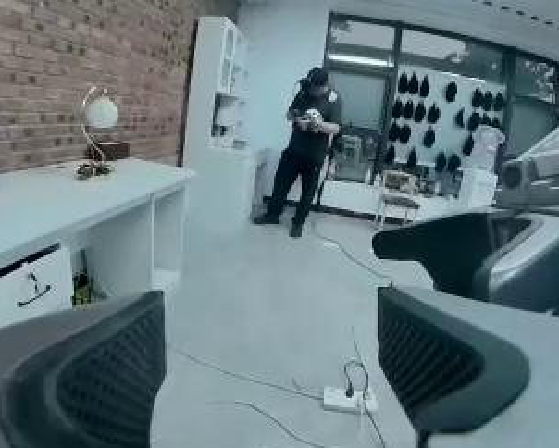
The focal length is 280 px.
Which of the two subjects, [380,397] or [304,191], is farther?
[304,191]

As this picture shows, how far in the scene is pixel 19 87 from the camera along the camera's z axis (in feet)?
2.637

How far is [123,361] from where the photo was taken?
0.070 m

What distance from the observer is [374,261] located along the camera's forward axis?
2.428m

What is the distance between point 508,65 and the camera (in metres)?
2.725

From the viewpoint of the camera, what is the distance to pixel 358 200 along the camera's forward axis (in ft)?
11.087

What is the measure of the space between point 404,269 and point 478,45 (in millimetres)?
3096

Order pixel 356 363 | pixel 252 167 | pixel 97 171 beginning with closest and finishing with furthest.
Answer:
1. pixel 97 171
2. pixel 356 363
3. pixel 252 167

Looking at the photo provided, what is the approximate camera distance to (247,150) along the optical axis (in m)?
2.393

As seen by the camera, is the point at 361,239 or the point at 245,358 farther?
the point at 361,239

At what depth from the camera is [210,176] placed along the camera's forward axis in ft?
7.787

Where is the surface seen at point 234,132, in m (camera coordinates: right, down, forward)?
(-0.498, -0.991, 2.895)

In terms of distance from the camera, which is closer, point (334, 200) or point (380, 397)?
point (380, 397)

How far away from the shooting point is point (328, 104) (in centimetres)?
222.2

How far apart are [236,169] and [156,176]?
3.583 feet

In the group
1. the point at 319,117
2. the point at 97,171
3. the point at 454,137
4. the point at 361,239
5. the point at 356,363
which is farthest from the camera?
the point at 454,137

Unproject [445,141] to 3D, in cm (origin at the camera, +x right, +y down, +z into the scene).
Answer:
(220.3, -100.0, 327.6)

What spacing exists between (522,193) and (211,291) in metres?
1.719

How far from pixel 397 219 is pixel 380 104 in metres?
1.454

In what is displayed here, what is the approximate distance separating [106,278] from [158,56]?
1531 mm

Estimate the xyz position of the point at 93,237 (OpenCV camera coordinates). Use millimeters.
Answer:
(-984, 112, 1341)

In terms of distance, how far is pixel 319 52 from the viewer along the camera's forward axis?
2855mm

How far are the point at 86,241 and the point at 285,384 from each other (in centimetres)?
124.0
